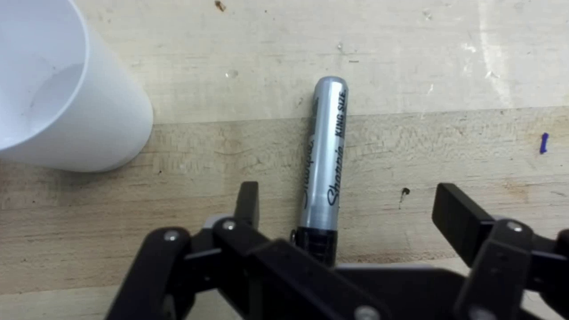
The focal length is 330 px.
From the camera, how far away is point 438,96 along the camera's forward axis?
21.4 cm

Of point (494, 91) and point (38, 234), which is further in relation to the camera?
point (494, 91)

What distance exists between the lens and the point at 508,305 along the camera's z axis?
0.238 ft

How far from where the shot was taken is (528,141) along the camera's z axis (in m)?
0.213

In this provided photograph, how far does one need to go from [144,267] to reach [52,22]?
0.126m

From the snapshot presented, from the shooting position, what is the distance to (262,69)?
0.210m

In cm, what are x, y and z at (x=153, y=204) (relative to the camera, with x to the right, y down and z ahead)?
(-7.8, 2.5, 19.1)

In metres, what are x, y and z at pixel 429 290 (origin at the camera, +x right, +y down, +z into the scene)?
(0.039, 0.035, 0.088)

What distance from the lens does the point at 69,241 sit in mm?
185

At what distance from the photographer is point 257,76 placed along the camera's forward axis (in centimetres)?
20.9

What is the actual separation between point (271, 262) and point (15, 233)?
0.177m

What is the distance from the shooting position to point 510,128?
214 mm

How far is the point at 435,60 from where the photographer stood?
218 millimetres

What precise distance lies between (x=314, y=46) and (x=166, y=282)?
175 mm

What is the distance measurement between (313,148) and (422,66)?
0.322 ft

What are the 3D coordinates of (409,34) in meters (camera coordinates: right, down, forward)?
(0.083, -0.085, 0.220)

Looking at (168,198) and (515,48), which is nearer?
(168,198)

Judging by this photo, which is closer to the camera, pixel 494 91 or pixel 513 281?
pixel 513 281

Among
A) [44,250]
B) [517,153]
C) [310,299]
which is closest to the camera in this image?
[310,299]

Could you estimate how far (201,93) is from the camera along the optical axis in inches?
8.05

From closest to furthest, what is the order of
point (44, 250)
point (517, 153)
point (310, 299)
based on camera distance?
point (310, 299), point (44, 250), point (517, 153)

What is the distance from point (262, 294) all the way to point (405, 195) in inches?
5.30

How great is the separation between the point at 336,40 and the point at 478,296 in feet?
0.591
